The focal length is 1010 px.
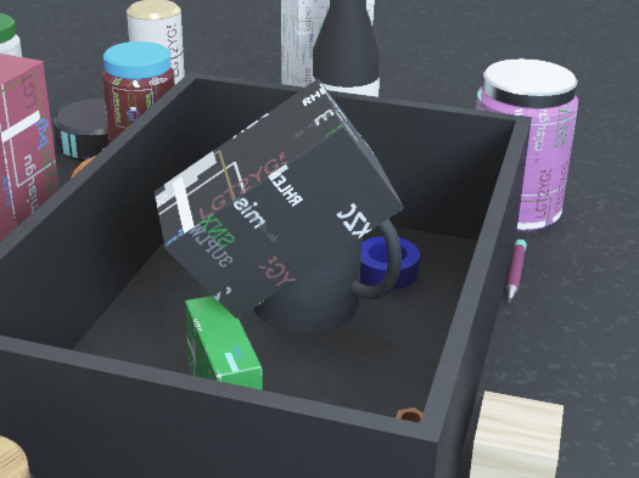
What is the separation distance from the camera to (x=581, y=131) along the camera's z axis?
1.08 meters

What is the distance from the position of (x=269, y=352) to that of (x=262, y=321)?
38 mm

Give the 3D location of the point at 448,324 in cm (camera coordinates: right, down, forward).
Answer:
(9.8, 6.5, 77.2)

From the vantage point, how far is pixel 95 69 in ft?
3.96

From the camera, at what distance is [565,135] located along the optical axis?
853mm

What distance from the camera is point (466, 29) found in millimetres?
1348

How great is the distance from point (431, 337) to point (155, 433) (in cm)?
27.5

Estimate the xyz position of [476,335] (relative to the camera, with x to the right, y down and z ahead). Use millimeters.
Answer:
(96, 59, 618)

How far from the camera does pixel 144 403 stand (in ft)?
1.76

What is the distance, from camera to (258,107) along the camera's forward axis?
34.44 inches

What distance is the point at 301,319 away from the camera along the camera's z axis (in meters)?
0.75

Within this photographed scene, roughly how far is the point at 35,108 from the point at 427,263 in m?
0.34

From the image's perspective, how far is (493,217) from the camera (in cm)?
67.8

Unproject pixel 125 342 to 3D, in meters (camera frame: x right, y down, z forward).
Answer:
(-0.142, 0.076, 0.746)

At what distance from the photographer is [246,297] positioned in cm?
63.6
